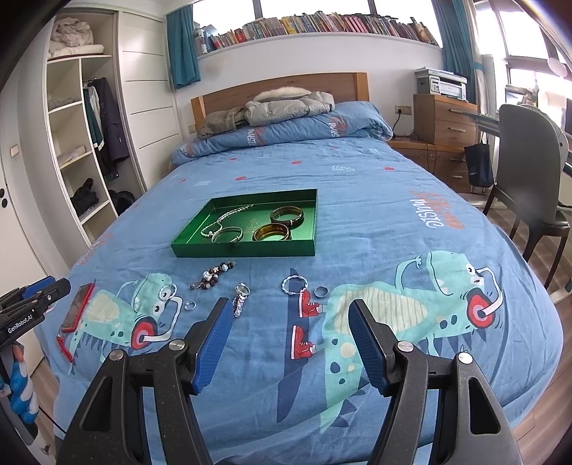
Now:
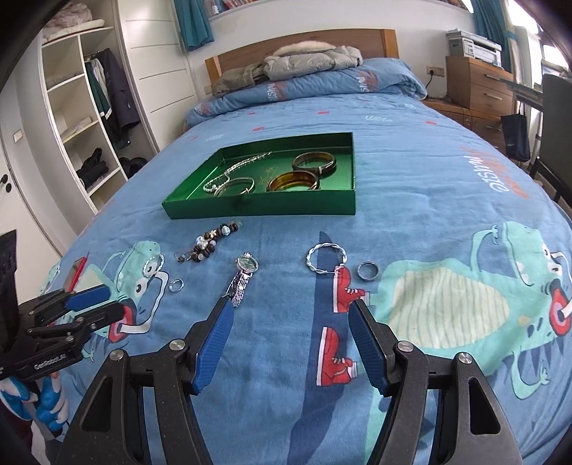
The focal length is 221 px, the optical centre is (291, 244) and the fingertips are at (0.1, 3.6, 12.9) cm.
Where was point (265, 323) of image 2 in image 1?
[257, 326]
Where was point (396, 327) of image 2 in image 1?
[339, 324]
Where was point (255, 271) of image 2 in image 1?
[249, 294]
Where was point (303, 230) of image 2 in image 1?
[279, 268]
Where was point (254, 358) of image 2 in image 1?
[252, 346]
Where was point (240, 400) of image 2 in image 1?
[244, 373]
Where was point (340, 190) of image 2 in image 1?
[304, 240]
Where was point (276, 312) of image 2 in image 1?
[264, 319]
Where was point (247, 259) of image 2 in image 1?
[242, 286]
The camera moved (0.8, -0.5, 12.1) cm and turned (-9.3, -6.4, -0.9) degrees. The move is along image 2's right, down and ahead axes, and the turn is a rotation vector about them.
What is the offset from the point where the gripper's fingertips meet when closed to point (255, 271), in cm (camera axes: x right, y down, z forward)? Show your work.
In image 1: (249, 294)
Lens distortion: too large to triangulate
Depth by eye ~ 22.2 cm
Right of the camera = (x - centre x) * depth / focal length = (255 - 291) * 22.2 / 221 = -3.6 cm
Down from the camera = (y - centre y) * depth / focal length = (271 - 244) * 22.2 / 221 = 2.7 cm
From the fingertips = (right, down, depth) - fingertips = (-3.6, 2.7, 22.2) - (0.1, 3.6, 12.9) = (-3.7, -0.9, 9.3) cm
Would closing now pinch that exact spot? no
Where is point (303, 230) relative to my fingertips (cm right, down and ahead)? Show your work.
In image 1: (279, 268)
Lens distortion: small
Without the rotation = (279, 268) rotated by (9.3, 6.4, 0.9) degrees = (304, 232)
Shift in y = 232 - 230 = 2 px, too small to triangulate
Depth by eye ~ 24.8 cm
Right of the camera = (x - centre x) * depth / focal length = (303 - 291) * 24.8 / 221 = 1.3 cm
Down from the camera = (y - centre y) * depth / focal length = (230 - 244) * 24.8 / 221 = -1.6 cm
From the fingertips = (right, down, depth) - fingertips = (1.3, -1.6, 24.8) - (0.1, 3.6, 12.9) = (1.2, -5.2, 11.9) cm
Would closing now pinch that exact spot? no
